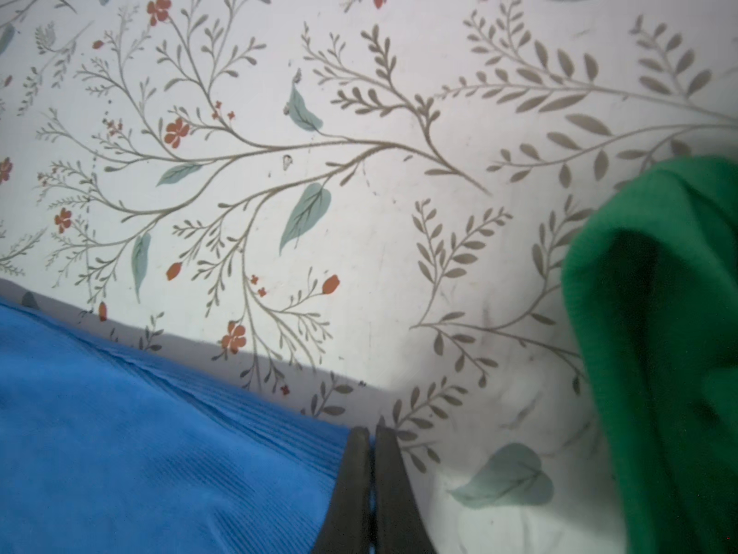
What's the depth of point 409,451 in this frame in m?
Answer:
0.113
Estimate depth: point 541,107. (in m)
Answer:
0.110
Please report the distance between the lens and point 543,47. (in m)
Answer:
0.112
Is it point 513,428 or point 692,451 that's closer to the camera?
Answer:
point 692,451
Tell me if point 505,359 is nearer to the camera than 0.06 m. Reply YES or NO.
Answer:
NO
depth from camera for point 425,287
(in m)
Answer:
0.117
